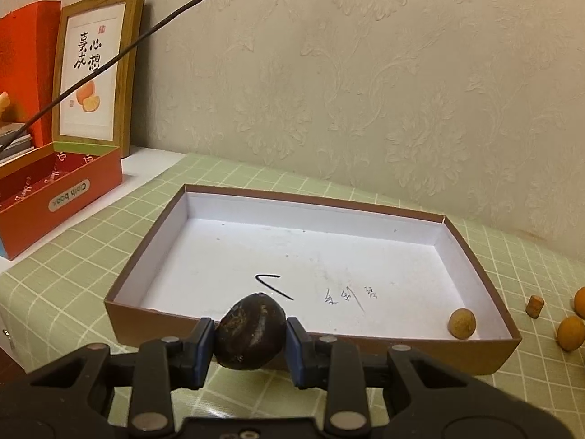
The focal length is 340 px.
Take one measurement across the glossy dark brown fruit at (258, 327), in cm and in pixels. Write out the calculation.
Physical size: about 3.6 cm
Opposite edges: (221, 365), (280, 306)
Apparent size = sqrt((280 - 221)^2 + (365 - 306)^2) = 83 px
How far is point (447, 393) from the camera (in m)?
0.063
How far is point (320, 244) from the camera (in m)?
0.379
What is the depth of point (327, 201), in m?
0.385
